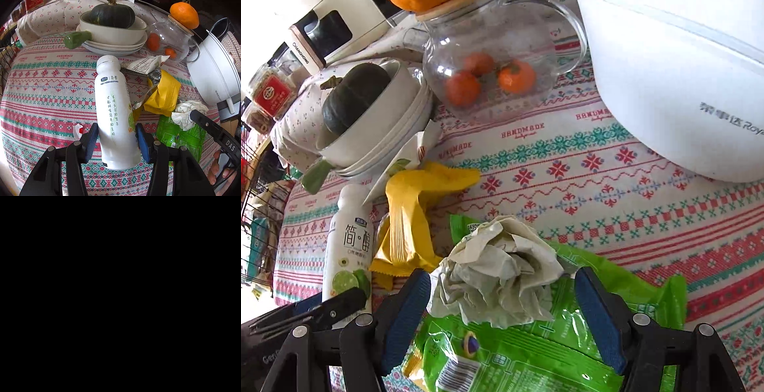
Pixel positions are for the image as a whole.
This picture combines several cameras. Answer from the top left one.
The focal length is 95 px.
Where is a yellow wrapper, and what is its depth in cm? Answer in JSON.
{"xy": [164, 93], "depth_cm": 14.1}
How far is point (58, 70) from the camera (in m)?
0.16
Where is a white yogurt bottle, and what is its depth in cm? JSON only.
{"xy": [114, 108], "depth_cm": 9.9}
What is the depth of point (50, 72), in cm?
15.1
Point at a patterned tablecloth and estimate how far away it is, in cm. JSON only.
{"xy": [45, 90], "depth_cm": 13.8}
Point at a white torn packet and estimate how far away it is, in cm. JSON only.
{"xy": [144, 64], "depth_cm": 15.3}
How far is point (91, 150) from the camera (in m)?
0.07
